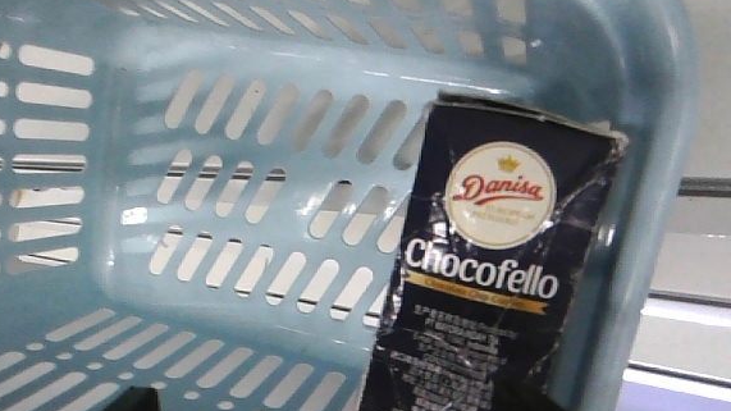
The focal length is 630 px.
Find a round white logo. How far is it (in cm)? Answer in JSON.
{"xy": [488, 172], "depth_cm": 12.3}
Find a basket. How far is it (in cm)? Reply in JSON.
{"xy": [163, 174], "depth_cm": 33.2}
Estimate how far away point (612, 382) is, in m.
0.135
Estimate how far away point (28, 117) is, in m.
0.303
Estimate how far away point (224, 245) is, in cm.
32.5
